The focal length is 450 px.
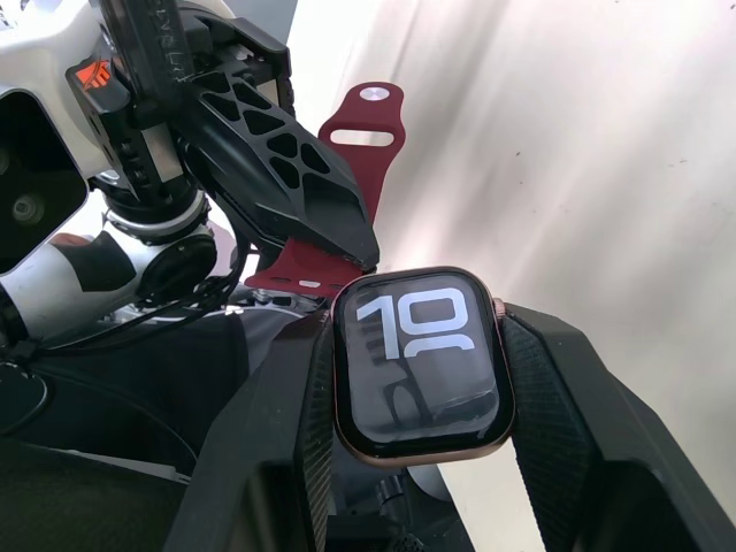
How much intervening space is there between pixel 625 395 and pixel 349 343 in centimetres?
5.1

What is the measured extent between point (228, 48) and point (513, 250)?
119mm

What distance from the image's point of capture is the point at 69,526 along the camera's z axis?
17.8cm

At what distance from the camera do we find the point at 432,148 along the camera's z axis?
23.0 centimetres

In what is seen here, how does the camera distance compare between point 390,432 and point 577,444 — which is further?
point 390,432

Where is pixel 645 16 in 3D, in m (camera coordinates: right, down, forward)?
(0.083, -0.077, 0.133)

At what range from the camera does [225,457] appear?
60mm

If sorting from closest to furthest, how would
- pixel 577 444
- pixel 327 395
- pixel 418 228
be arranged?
pixel 577 444
pixel 327 395
pixel 418 228

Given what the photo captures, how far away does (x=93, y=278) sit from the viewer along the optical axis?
0.279 m

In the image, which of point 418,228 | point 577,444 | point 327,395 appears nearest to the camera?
point 577,444

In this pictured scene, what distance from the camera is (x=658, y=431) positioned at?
0.198 ft

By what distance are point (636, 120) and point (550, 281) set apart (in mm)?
54

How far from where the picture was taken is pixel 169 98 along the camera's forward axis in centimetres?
11.1

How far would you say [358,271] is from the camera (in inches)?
4.31

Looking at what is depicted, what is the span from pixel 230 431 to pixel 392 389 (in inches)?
1.37

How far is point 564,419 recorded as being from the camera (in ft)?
0.213

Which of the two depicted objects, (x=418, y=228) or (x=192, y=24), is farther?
(x=418, y=228)

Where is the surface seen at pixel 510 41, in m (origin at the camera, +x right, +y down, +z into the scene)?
(0.059, -0.097, 0.188)

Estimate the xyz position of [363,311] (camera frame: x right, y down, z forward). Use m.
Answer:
(-0.001, 0.008, 0.098)

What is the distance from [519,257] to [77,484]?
0.212 m

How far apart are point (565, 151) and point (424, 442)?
0.382 feet

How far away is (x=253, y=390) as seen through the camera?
70mm
